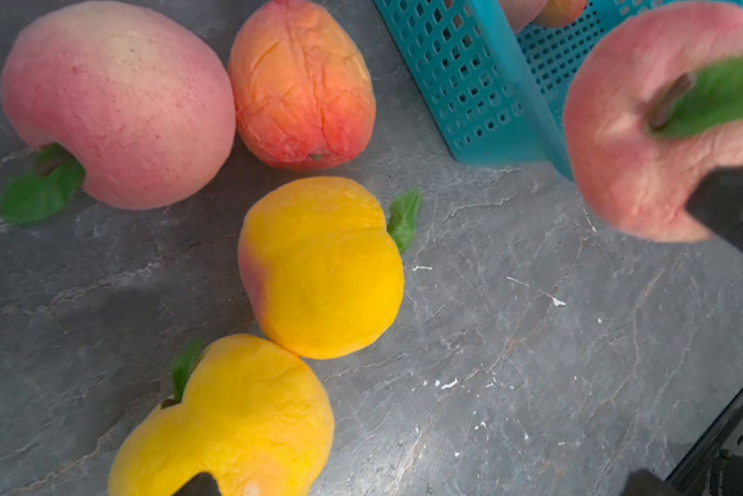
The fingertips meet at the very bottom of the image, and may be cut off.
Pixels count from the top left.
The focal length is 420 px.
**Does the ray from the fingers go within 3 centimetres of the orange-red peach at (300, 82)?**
nope

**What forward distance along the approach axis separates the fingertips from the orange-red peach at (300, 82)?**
13.3 centimetres.

